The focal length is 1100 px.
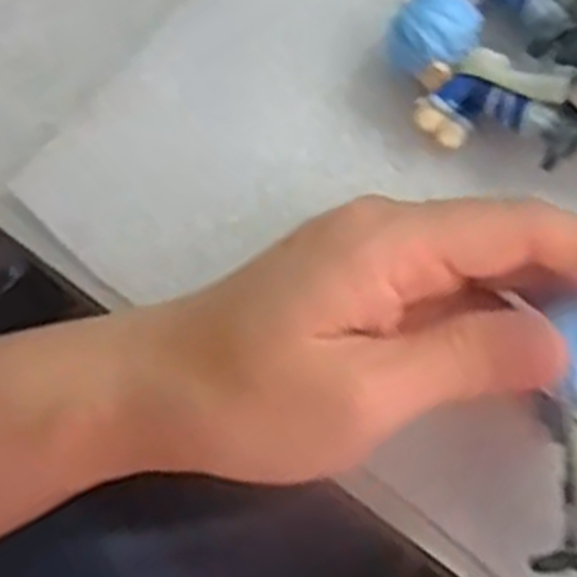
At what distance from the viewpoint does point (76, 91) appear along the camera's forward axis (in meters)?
0.324

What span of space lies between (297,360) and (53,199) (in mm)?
101

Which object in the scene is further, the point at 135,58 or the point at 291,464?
the point at 135,58

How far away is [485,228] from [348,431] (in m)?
0.054

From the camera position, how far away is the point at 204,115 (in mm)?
319

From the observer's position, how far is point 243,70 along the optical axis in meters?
0.321

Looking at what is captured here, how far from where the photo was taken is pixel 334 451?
0.832 feet

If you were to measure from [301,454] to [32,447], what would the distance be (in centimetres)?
6.7

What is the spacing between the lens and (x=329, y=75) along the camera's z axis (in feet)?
1.052

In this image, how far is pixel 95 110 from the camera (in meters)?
0.320

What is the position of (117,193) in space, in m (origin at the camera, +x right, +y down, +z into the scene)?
(-0.048, -0.027, 0.313)

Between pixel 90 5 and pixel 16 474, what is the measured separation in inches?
5.47

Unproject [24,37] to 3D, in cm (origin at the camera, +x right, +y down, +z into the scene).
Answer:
(-7.9, -7.6, 33.3)

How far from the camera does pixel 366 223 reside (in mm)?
248

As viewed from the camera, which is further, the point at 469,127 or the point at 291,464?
the point at 469,127

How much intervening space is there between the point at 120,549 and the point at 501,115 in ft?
0.919

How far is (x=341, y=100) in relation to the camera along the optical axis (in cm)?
31.8

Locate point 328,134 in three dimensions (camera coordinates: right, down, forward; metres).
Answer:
(0.011, -0.045, 0.317)

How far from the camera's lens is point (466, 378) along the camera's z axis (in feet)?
0.835

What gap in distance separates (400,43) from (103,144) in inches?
3.50
